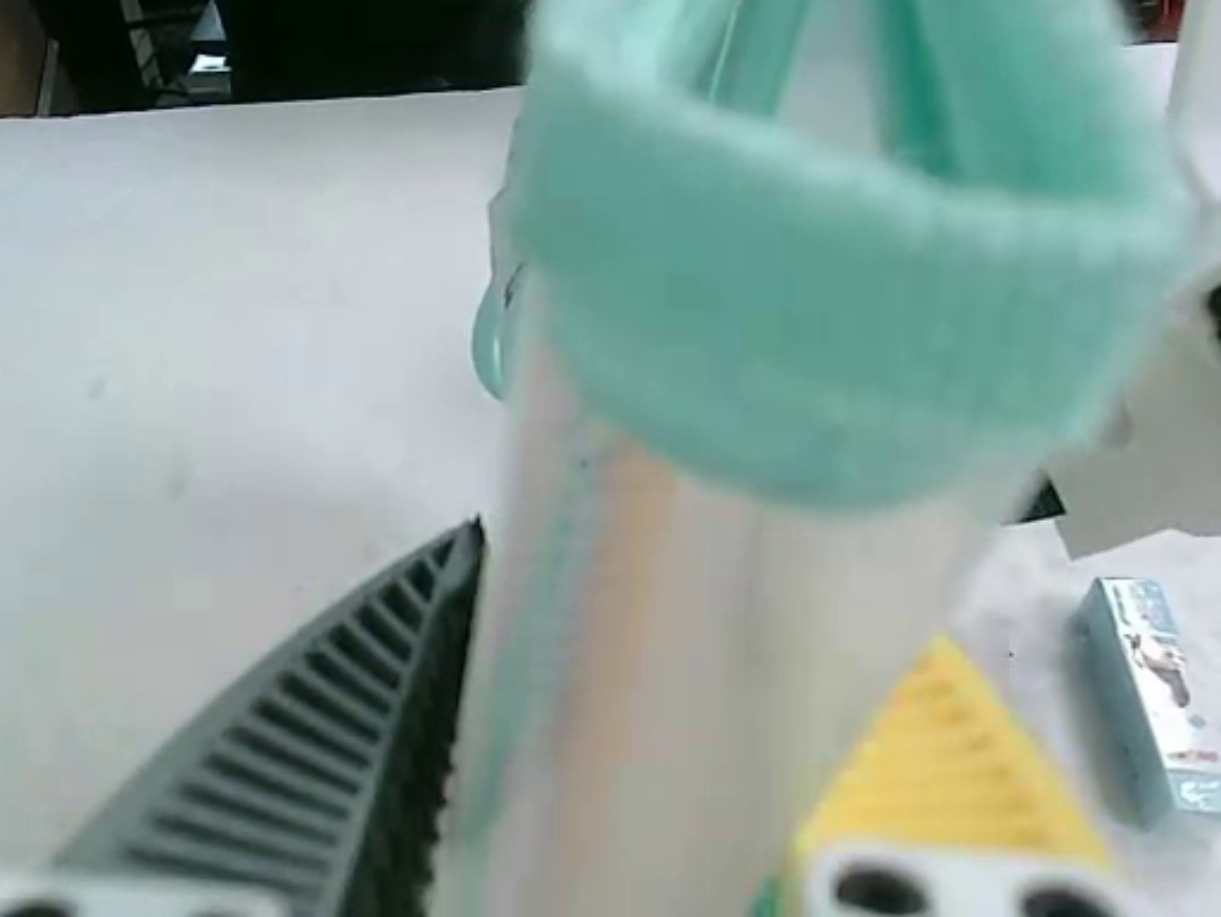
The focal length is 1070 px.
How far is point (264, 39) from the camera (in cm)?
63.1
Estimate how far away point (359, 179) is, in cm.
40.8
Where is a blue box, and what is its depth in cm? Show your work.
Pixel: (1153, 697)
Edges: (1098, 578), (1190, 818)
Apparent span = √((1190 − 1098)² + (818 − 578)²) = 257 px
Real span ≈ 5.7 cm
Distance from the camera = focal length × real span / apparent span = 1070 × 5.7 / 257 = 23.7 cm
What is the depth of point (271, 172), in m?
0.41
